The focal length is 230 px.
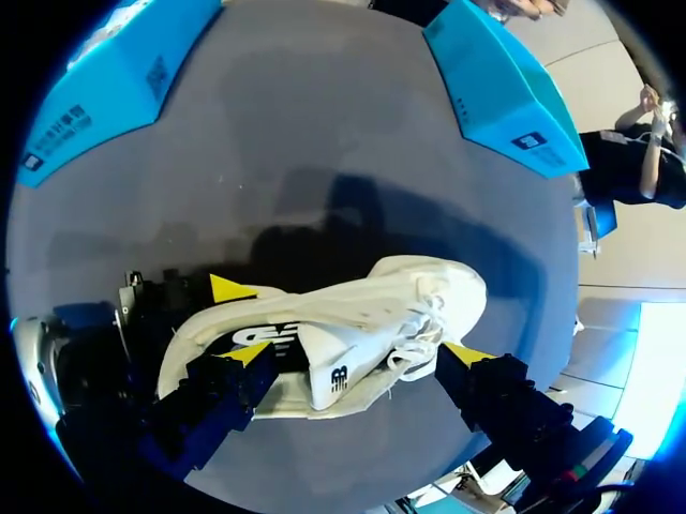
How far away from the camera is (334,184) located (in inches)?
8.29

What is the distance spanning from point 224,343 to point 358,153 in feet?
0.71

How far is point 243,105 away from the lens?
0.17 m

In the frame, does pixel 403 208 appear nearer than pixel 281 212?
No

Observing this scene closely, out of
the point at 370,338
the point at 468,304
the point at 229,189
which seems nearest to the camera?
the point at 370,338

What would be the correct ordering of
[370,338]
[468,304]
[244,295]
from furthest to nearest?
1. [468,304]
2. [244,295]
3. [370,338]

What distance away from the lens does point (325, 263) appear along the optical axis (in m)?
0.21

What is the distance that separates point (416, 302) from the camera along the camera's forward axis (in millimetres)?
147

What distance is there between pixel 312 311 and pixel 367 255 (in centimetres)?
12.0

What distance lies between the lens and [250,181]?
18.1 cm

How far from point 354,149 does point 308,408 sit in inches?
9.21

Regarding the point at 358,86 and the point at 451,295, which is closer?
the point at 451,295

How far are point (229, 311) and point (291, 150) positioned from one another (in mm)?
161

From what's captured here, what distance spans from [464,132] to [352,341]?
331 millimetres

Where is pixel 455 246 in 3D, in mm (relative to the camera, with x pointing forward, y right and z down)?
(266, 121, -21)

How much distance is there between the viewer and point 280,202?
192mm

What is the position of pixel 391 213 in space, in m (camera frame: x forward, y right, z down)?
(0.233, 0.035, -0.053)

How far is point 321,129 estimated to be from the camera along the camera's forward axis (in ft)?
0.67

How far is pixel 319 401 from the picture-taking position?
10.2 cm

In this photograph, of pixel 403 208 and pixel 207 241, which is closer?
pixel 207 241

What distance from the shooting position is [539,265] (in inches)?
14.48

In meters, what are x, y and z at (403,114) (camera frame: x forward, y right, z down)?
(0.241, 0.058, -0.193)

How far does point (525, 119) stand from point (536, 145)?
0.331 feet
